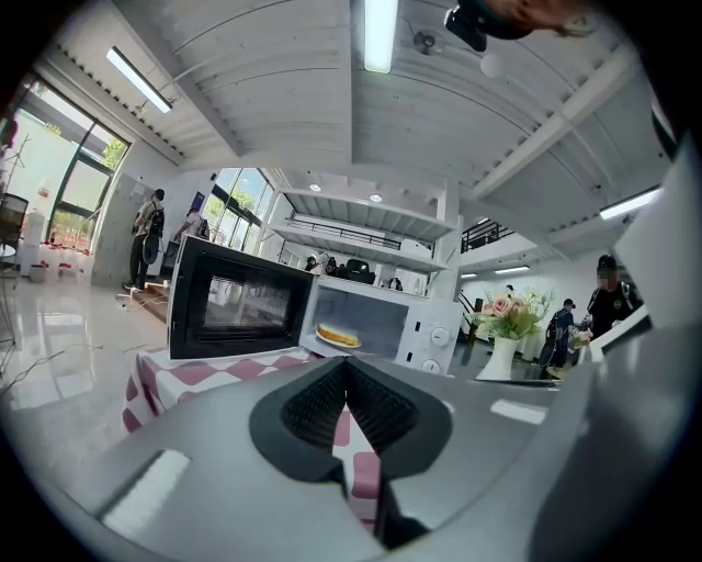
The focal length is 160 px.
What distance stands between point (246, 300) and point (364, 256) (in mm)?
1657

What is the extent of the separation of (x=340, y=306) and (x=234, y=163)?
3296 mm

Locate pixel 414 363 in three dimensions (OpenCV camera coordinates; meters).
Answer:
(0.154, 0.203, 0.348)

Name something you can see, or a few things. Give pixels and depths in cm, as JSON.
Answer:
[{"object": "sandwich", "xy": [337, 335], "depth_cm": 48.8}]

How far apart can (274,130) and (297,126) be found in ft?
1.273

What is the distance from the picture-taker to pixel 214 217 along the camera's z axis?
394.3 cm

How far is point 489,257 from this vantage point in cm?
361.1

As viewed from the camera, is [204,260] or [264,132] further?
[264,132]

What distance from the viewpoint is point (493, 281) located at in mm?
4163

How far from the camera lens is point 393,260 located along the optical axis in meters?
1.799

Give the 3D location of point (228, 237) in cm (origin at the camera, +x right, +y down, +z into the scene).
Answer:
(-386.5, -129.1, 459.4)

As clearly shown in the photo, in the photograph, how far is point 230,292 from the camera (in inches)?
12.13

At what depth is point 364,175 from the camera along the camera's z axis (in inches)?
83.67

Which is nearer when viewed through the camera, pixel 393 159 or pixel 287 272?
pixel 287 272

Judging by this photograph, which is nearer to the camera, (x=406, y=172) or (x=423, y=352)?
(x=423, y=352)

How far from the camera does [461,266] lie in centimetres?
468.5

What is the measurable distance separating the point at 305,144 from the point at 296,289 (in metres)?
2.567

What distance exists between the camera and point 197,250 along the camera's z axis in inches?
9.21
